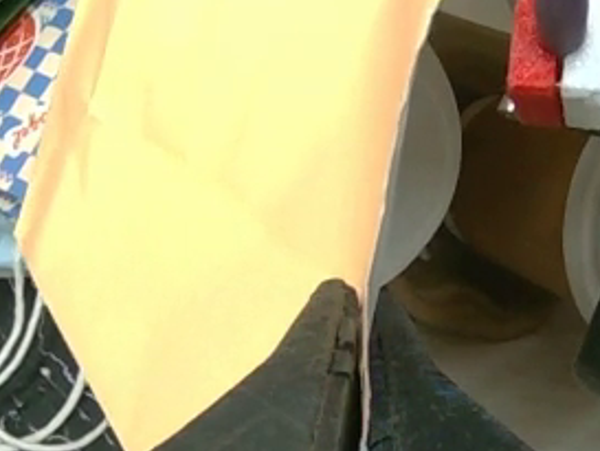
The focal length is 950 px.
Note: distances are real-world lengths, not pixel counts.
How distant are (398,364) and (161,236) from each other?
10.3 cm

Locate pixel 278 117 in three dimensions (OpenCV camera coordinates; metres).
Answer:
(-0.004, -0.020, 0.173)

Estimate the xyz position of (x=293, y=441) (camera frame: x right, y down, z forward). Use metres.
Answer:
(0.000, 0.019, 0.087)

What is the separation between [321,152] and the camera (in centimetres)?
15.9

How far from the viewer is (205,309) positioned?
0.598 ft

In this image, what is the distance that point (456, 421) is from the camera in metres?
0.091

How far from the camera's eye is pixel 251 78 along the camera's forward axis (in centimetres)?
18.5

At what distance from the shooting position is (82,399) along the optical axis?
475mm

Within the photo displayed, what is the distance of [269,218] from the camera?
0.560ft

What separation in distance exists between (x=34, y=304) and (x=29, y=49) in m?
0.124

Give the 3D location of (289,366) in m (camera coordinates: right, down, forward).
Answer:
(-0.001, 0.016, 0.108)

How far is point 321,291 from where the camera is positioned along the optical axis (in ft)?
0.460

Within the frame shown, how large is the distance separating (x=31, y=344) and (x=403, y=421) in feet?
1.328

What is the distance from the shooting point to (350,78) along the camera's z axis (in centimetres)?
15.6

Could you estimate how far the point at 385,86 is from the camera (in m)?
0.144
